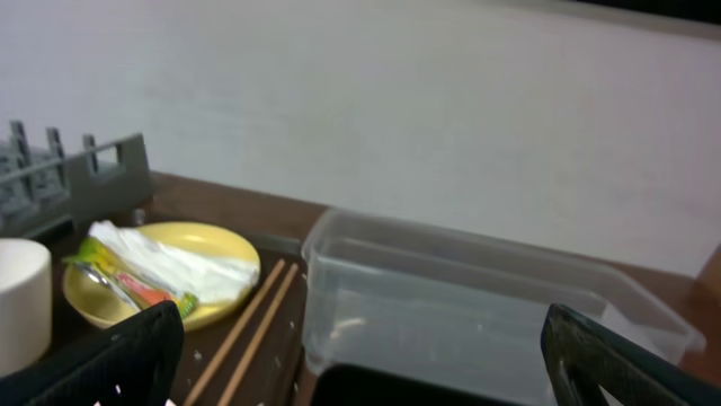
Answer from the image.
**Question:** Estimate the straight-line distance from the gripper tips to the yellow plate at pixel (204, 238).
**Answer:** 420 mm

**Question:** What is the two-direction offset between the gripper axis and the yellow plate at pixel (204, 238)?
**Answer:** left: 197 mm and down: 166 mm

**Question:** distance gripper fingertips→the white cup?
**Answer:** 284 mm

